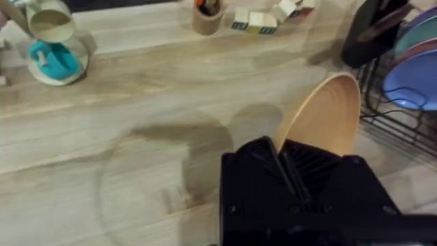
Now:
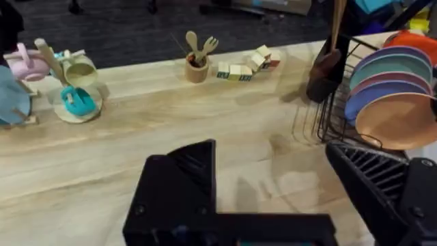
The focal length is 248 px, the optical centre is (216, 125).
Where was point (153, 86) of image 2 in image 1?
[150, 38]
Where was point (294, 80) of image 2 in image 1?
[327, 35]
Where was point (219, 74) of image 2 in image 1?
[235, 24]
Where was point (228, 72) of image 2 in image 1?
[246, 23]
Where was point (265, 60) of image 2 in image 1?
[296, 7]
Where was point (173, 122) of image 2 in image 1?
[176, 87]
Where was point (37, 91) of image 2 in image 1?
[4, 41]
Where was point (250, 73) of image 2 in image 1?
[274, 24]
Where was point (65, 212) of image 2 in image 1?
[52, 193]
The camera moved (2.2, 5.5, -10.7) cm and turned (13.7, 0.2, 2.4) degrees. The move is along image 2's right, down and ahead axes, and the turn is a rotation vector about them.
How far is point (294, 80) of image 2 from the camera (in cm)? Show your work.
Match in image 1: (327, 35)
Lens distortion: small
With the camera's turn undone = (327, 35) rotated by (-13.7, -0.2, -2.4) degrees = (317, 94)
Disparity in x = 317 − 294 = 23 px
Pixels from centre = 317 − 216 = 101 px
Depth = (focal length × move right − pixels from centre × move ahead) / disparity = (248 × 2.2 − 101 × (-10.7)) / 23 = (545.6 − (-1080.7)) / 23 = 1626.3 / 23 = 70.7 cm
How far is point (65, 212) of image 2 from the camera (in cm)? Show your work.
Match in image 1: (52, 193)
Lens distortion: small
With the camera's turn undone = (52, 193) rotated by (-13.7, -0.2, -2.4) degrees = (38, 271)
Disparity in y = 271 − 212 = 59 px
Pixels from centre = 271 − 125 = 146 px
Depth = (focal length × move down − pixels from centre × move ahead) / disparity = (248 × 5.5 − 146 × (-10.7)) / 59 = (1364 − (-1562.2)) / 59 = 2926.2 / 59 = 49.6 cm
